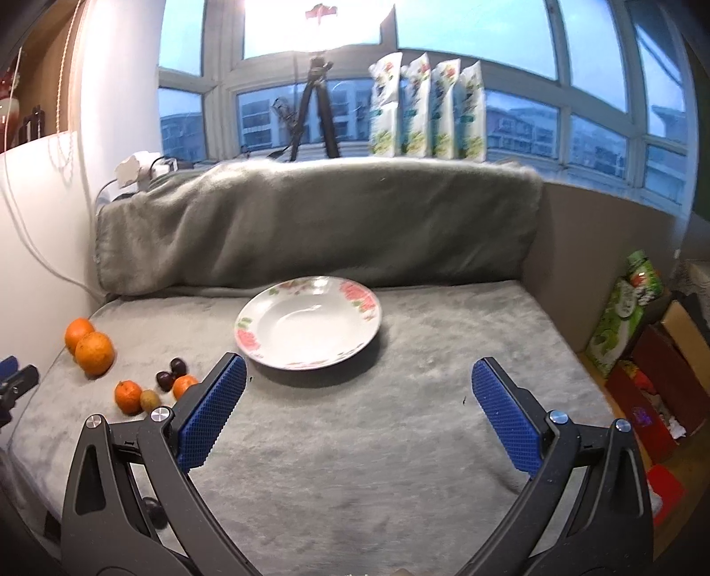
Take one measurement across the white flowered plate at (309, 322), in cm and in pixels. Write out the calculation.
Physical size: about 18.0 cm
Edge pixels: (235, 334), (381, 311)
Apparent size = sqrt((381 - 235)^2 + (334 - 311)^2) = 148 px
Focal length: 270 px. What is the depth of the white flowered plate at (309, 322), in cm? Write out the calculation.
Depth = focal length * physical size / apparent size = 270 * 18.0 / 148 = 32.8 cm
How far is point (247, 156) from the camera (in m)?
1.017
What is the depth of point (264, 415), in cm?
23.3
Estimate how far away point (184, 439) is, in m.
0.057
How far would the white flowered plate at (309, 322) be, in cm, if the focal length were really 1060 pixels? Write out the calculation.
Depth = focal length * physical size / apparent size = 1060 * 18.0 / 148 = 128.9 cm
